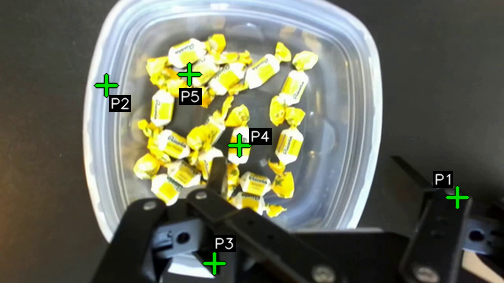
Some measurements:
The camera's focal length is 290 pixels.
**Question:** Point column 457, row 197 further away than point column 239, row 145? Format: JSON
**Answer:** {"estimate": false}

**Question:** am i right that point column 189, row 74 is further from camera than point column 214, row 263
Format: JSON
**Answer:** {"estimate": true}

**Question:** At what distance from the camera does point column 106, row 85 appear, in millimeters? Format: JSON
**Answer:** {"estimate_mm": 191}

